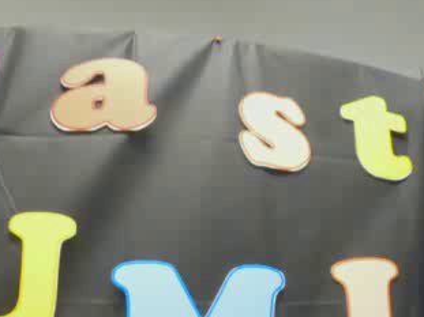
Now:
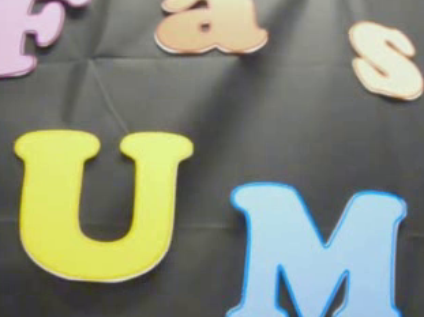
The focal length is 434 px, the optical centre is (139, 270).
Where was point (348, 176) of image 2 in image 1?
[228, 251]
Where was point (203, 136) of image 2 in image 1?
[90, 214]
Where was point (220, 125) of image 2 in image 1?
[106, 203]
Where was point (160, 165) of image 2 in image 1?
[44, 245]
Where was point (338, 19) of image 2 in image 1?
[232, 90]
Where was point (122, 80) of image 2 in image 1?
[15, 158]
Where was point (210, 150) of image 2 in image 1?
[96, 227]
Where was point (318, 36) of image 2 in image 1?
[210, 108]
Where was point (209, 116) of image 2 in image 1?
[96, 193]
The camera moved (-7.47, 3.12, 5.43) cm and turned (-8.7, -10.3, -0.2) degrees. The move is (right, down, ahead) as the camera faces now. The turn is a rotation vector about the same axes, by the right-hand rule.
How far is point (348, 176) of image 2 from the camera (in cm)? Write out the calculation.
Same point in image 1: (228, 251)
Lens distortion: too large to triangulate
Estimated depth ~ 77.6 cm
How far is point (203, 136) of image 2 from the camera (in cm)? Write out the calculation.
Same point in image 1: (90, 214)
Lens distortion: too large to triangulate
Estimated depth ~ 81.5 cm
